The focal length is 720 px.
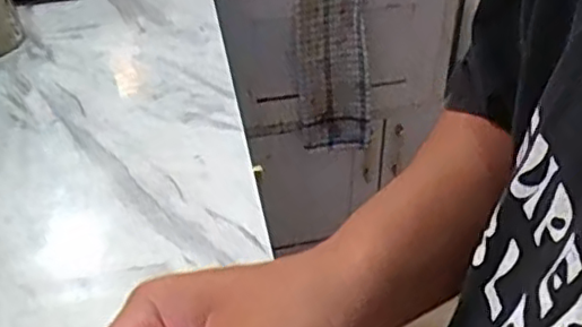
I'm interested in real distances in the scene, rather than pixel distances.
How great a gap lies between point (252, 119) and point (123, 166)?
1.712 feet

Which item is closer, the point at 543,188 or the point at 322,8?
the point at 543,188

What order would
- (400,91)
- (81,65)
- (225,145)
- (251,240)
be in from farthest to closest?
(400,91)
(81,65)
(225,145)
(251,240)

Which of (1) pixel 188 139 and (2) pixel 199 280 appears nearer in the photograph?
(2) pixel 199 280

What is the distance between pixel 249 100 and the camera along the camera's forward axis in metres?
1.339

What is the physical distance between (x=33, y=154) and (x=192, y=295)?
2.108ft

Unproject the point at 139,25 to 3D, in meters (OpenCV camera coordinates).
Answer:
(-0.231, -0.211, 1.114)

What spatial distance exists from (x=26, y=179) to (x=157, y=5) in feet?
1.411

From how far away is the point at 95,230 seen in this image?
0.782 meters

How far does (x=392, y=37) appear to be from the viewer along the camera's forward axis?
132.8 centimetres

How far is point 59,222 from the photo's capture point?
79.6 centimetres

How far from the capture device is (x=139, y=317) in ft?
0.961

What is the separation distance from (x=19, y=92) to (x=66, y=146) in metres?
0.138

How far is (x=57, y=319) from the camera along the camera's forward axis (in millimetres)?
704

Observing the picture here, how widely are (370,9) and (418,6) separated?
0.104m

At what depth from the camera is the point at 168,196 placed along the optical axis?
81.8 centimetres

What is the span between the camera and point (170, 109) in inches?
36.65

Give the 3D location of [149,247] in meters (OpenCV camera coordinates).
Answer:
(-0.146, 0.086, 0.764)

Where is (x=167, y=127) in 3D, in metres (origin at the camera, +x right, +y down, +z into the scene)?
(-0.152, -0.045, 0.907)

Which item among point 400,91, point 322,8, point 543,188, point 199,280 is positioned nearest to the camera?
point 543,188

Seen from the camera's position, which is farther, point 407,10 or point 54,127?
point 407,10

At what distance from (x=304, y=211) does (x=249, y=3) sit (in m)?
0.481

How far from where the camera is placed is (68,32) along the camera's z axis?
3.527 ft
